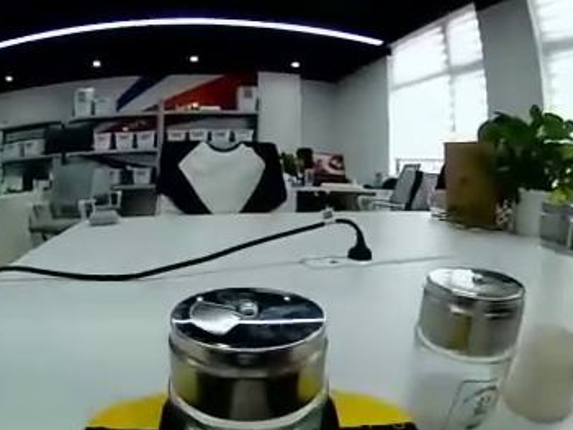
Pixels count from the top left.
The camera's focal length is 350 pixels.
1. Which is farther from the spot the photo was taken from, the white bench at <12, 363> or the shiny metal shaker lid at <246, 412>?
the white bench
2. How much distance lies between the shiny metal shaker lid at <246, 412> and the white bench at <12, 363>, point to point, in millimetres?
212 millimetres
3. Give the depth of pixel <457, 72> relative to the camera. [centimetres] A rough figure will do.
297 centimetres
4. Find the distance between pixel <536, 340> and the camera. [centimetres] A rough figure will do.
14 centimetres
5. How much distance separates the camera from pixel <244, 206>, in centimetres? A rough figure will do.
120 centimetres
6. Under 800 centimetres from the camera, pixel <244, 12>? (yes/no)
yes
